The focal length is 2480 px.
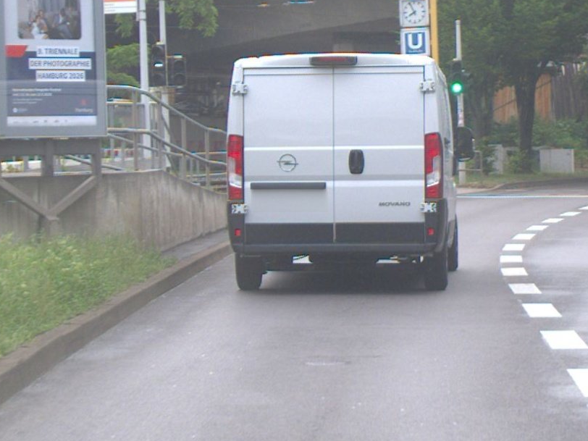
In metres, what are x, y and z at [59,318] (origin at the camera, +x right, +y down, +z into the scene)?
(-1.60, 0.67, 16.90)

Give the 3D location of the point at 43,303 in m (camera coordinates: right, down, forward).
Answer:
(-1.71, 0.57, 16.92)

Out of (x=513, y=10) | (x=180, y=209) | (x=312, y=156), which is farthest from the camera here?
(x=513, y=10)

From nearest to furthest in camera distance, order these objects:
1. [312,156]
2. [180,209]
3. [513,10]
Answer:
1. [312,156]
2. [180,209]
3. [513,10]

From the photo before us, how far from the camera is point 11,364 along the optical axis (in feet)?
48.0

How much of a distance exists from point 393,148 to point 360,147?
11.7 inches

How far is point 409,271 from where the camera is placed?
23061mm

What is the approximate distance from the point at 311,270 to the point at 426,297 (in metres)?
1.53

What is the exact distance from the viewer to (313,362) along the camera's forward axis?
53.2 ft

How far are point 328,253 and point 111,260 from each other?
93.6 inches

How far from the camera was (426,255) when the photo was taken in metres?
22.4

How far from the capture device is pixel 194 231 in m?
29.0

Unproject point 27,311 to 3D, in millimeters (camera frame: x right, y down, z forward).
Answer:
(-1802, 614, 16707)

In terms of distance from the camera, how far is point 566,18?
62796 mm

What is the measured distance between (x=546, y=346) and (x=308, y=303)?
4899 mm

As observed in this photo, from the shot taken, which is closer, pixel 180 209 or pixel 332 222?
pixel 332 222

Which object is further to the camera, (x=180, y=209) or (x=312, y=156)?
(x=180, y=209)

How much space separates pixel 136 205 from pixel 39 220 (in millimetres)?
1276

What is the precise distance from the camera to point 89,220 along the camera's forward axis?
2532 centimetres

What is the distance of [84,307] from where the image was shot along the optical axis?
18504 millimetres

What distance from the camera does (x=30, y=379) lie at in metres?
14.4

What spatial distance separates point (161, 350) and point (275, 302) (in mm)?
4828
